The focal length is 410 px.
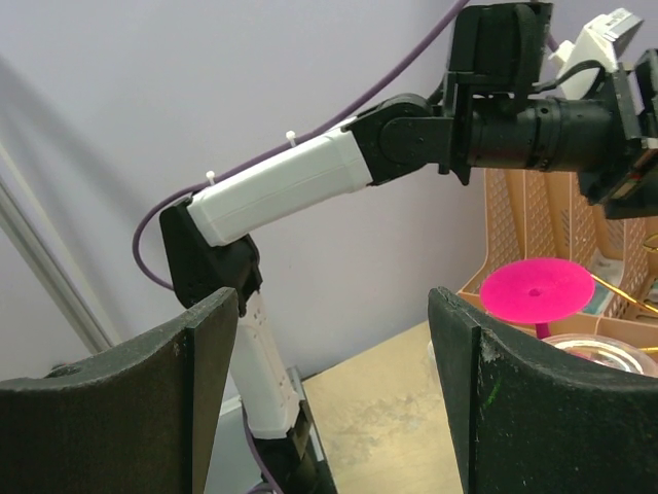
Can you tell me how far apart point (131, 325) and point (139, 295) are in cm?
6.6

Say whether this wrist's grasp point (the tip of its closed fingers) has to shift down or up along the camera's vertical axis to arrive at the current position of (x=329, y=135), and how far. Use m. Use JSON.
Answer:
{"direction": "up", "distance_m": 0.112}

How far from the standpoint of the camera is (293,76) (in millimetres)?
728

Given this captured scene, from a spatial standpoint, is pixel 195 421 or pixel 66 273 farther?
pixel 66 273

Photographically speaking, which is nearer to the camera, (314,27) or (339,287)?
(314,27)

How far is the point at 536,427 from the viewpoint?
0.070m

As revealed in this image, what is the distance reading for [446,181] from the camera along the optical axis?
2.767 feet

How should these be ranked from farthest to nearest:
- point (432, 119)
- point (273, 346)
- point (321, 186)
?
1. point (273, 346)
2. point (321, 186)
3. point (432, 119)

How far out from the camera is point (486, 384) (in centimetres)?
9.3

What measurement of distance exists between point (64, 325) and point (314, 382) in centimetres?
54.7

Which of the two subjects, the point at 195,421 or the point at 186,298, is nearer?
the point at 195,421

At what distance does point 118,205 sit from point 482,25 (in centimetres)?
67.7

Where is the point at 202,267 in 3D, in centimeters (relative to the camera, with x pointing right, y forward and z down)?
(-13.3, 39.9, 1.4)

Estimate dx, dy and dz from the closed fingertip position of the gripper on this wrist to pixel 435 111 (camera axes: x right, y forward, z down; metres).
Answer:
(0.079, 0.166, -0.126)

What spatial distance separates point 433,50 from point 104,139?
62.2cm

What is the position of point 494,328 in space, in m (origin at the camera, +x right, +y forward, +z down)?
(0.040, 0.101, 0.019)

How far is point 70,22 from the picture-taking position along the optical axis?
643 millimetres

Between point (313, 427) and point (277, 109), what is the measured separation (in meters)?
0.574

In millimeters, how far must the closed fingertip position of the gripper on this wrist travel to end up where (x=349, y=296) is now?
722

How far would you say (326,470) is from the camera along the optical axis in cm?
60.0

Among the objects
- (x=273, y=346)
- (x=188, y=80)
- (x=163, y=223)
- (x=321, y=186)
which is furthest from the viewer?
(x=188, y=80)

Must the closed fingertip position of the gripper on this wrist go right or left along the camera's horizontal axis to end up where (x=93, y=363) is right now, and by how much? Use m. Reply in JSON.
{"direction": "left", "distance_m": 0.049}

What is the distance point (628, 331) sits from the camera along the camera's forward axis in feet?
1.838

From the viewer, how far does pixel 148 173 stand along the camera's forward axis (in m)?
0.727

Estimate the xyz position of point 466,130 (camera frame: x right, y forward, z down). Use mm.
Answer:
(101, 310, -94)

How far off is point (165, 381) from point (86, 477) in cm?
2.4

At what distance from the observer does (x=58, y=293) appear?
0.677m
